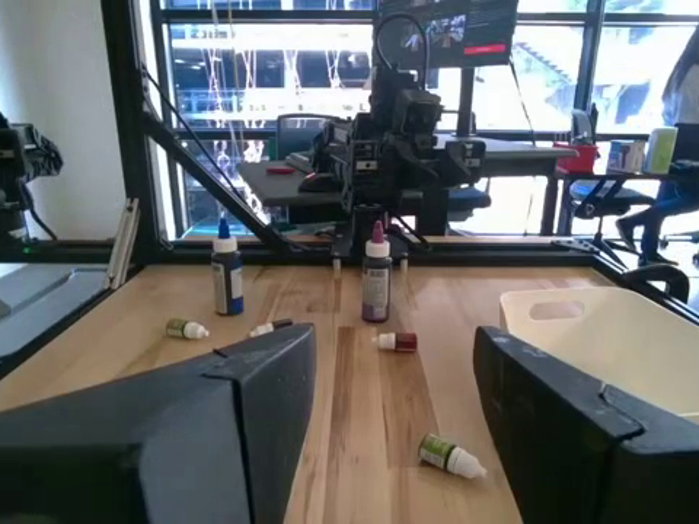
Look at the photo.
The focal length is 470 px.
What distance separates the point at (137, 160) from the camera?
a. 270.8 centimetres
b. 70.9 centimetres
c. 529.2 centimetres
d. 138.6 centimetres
b
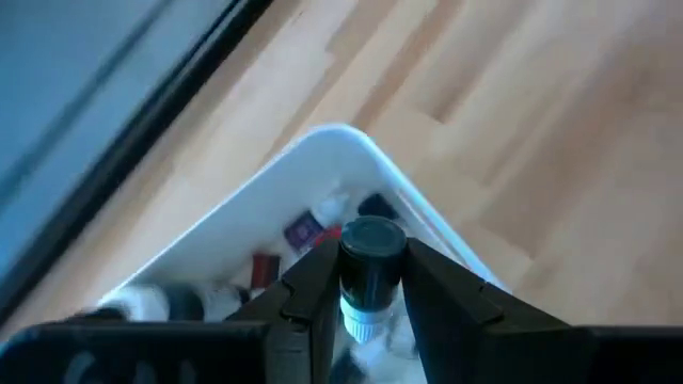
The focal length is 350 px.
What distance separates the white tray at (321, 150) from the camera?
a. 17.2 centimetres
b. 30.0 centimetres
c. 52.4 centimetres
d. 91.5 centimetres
a
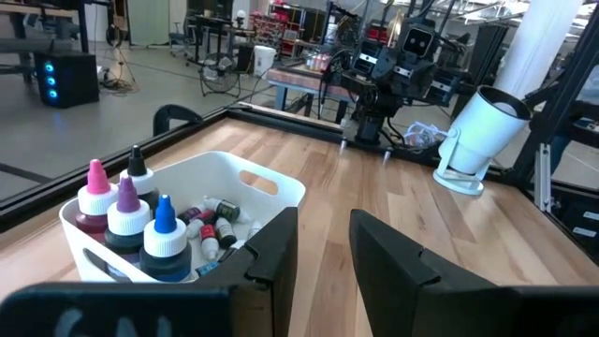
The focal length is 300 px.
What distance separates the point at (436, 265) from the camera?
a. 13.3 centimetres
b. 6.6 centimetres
b
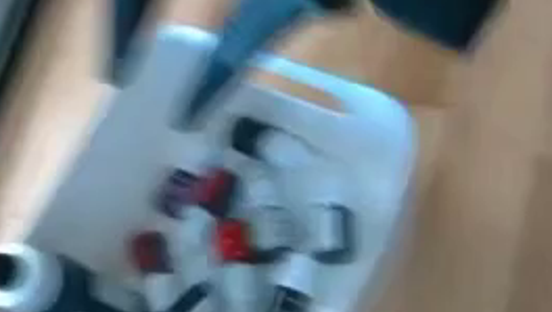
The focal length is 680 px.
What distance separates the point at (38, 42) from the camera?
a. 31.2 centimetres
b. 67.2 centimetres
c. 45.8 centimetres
c
